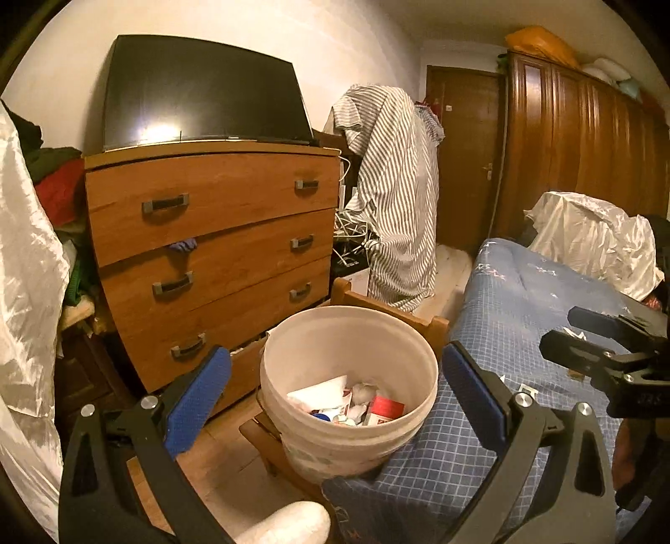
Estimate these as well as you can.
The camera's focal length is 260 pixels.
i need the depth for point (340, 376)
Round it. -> approximately 18 inches
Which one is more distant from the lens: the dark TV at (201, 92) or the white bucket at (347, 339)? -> the dark TV
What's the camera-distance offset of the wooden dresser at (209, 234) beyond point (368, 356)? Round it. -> approximately 3 inches
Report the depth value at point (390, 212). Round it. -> approximately 50 inches
